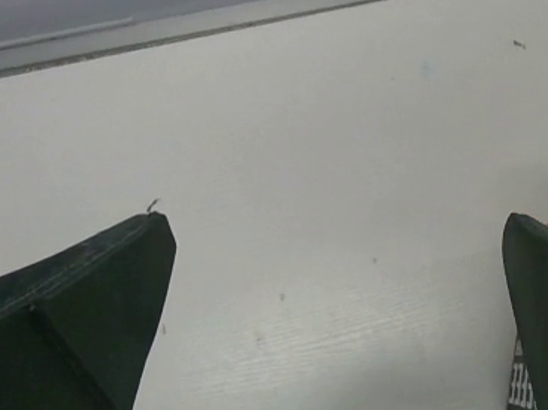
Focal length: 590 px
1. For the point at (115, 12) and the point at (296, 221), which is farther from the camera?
The point at (115, 12)
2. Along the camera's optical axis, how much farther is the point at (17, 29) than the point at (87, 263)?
43.4 centimetres
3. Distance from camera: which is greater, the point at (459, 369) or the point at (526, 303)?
The point at (459, 369)
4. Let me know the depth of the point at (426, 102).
47.6 centimetres
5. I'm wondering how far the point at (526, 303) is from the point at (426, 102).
37.6 centimetres
